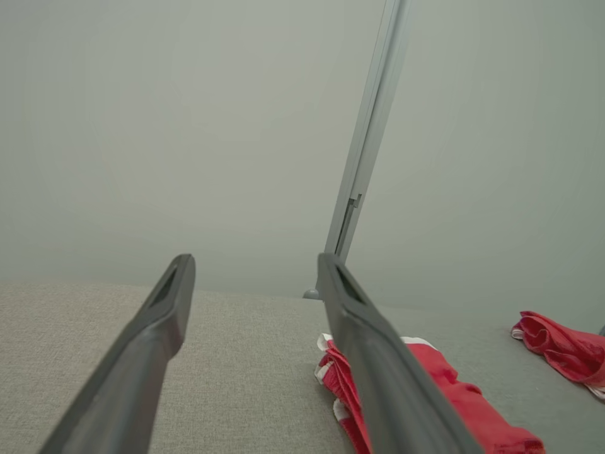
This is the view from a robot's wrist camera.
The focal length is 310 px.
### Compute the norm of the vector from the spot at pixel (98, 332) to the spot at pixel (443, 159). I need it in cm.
80.6 cm

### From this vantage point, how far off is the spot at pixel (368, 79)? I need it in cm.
71.3 cm

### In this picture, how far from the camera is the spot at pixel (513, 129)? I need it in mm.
829 mm

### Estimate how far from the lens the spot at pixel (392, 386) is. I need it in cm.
6.2 cm

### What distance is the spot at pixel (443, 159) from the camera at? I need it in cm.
81.0 cm

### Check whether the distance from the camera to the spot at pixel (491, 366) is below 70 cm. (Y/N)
Y

